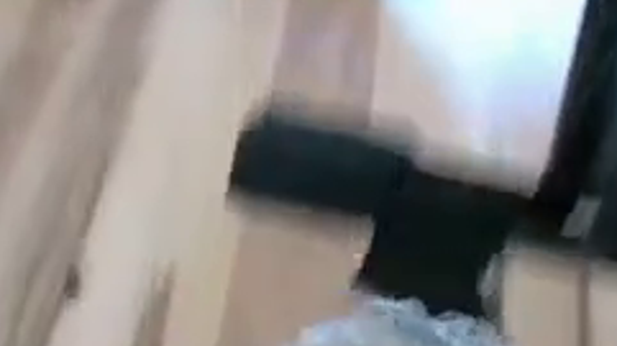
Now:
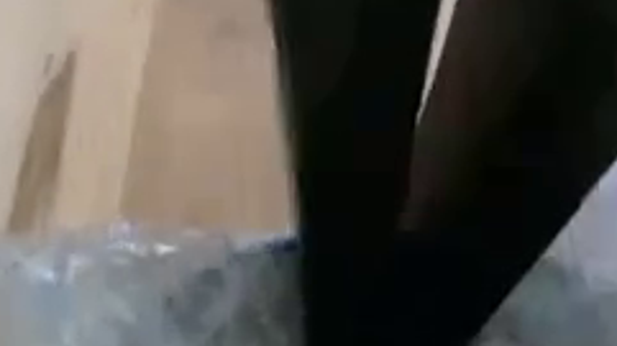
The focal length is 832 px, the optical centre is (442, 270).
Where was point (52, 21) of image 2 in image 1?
[156, 247]
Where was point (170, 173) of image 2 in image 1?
out of view
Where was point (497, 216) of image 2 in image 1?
moved
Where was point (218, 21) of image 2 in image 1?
[290, 243]
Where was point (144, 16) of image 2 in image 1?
[230, 241]
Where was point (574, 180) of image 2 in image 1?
moved
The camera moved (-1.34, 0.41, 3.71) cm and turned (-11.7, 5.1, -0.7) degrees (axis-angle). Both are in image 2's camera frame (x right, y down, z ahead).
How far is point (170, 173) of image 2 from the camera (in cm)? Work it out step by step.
Match in image 1: out of view, so can't triangulate
Estimated depth: about 22.1 cm
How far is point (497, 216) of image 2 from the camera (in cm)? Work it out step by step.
Match in image 1: it moved, so can't triangulate
Estimated depth: about 10.5 cm
